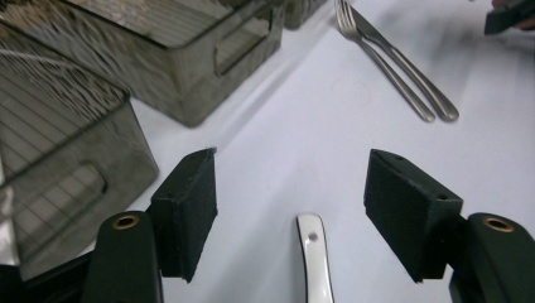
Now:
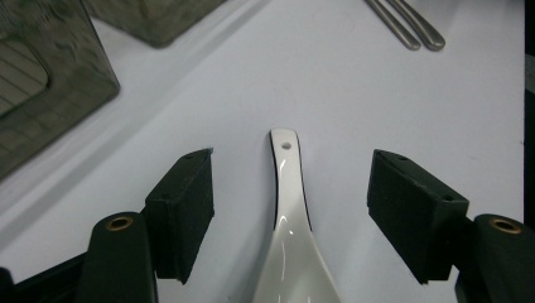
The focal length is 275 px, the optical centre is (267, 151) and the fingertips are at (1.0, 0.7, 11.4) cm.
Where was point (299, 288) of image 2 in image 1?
out of view
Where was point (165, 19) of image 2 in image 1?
[196, 97]
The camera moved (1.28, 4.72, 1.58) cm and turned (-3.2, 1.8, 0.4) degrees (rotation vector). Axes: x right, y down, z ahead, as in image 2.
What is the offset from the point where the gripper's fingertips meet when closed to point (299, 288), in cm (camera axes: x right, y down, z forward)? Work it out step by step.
In image 1: out of view, so can't triangulate
Estimated depth ~ 12.5 cm
Right of the camera = (x - centre x) * depth / focal length = (299 - 267) * 12.5 / 275 = 1.5 cm
Down from the camera = (y - centre y) * depth / focal length = (288 - 151) * 12.5 / 275 = 6.2 cm
Offset = (right, down, depth) - fingertips = (1.5, 6.2, 12.5) - (1.0, 0.7, 11.4) = (0.5, 5.5, 1.1) cm
Would the fingertips close on that exact spot? no
